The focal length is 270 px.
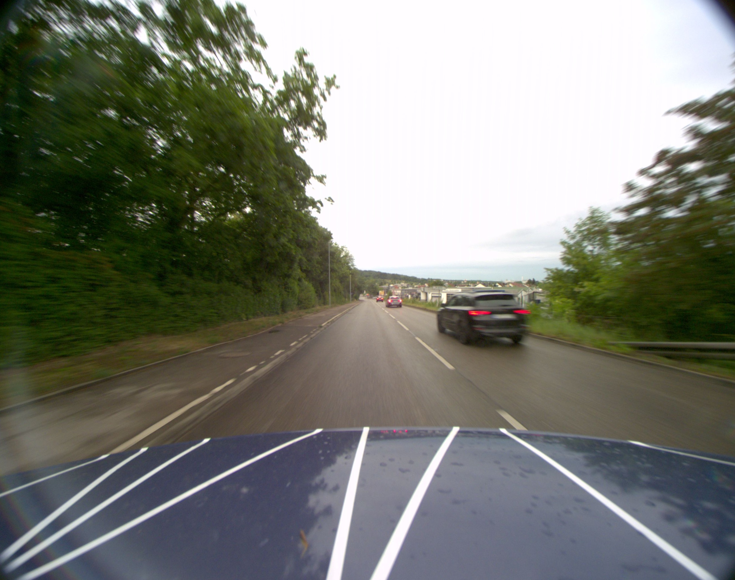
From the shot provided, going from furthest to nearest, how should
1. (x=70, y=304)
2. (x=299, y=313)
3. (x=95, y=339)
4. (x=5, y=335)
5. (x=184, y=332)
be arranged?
1. (x=299, y=313)
2. (x=184, y=332)
3. (x=95, y=339)
4. (x=70, y=304)
5. (x=5, y=335)

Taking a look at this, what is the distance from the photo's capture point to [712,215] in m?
5.38

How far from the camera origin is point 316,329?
13.0m

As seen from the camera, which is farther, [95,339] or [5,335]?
[95,339]

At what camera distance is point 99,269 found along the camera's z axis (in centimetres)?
629

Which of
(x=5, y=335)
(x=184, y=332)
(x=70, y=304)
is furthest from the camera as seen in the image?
(x=184, y=332)

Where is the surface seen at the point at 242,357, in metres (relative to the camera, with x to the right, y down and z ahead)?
(-3.44, 1.85, 7.23)

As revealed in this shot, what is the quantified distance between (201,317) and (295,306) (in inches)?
508

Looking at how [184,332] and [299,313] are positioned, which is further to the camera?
[299,313]

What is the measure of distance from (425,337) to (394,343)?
5.34ft

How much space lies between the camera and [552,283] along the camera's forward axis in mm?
16336

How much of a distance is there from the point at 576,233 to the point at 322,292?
27187 millimetres

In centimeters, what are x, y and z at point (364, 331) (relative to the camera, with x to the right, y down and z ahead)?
(-17, 191, 1210)

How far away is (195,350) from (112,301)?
88.8 inches

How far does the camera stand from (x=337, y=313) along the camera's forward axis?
24630 millimetres

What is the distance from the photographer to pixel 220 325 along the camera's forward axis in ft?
37.6

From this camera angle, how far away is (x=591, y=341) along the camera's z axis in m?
7.49

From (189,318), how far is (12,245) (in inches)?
202

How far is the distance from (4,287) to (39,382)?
1746 mm

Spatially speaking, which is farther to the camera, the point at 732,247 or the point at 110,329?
the point at 110,329

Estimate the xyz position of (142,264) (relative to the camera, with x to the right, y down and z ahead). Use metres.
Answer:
(-8.04, -0.88, 9.47)

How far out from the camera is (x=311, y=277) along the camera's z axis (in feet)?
109

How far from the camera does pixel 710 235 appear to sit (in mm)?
5134
